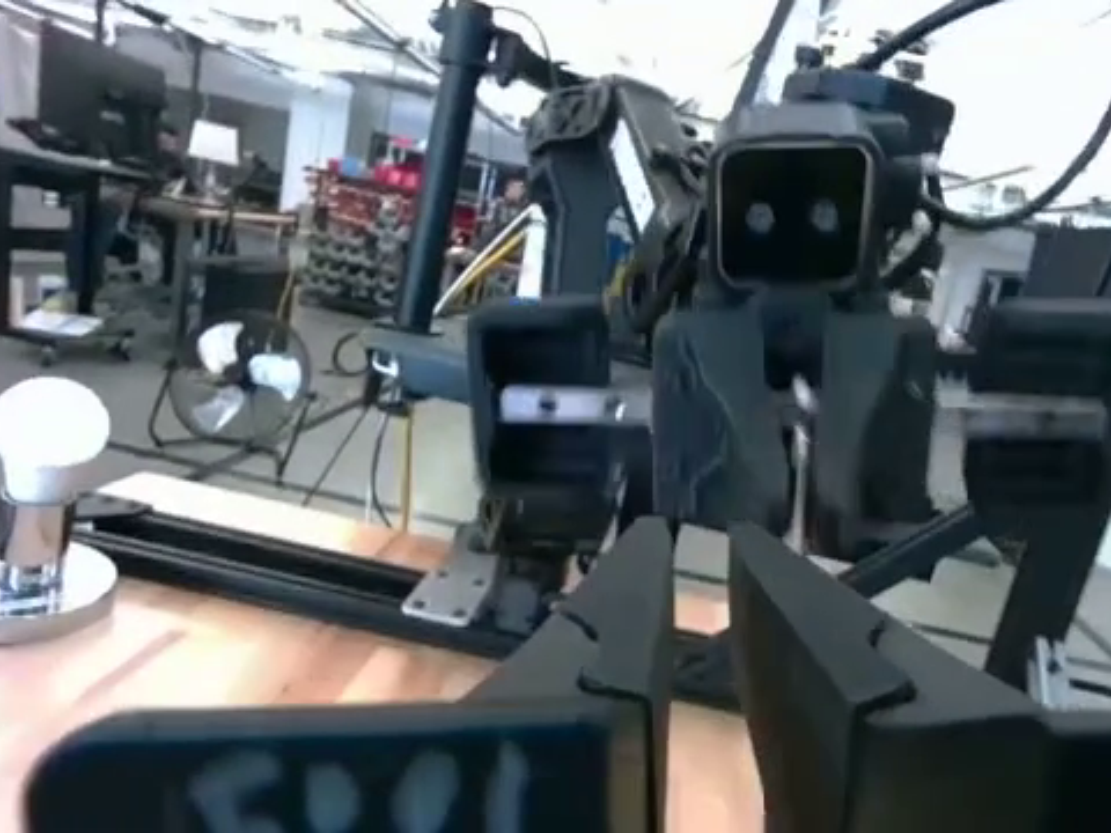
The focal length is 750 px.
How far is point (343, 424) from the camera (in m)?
3.507
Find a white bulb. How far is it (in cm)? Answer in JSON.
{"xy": [49, 415], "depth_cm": 44.1}
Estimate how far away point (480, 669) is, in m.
0.527
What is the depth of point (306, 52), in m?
4.494
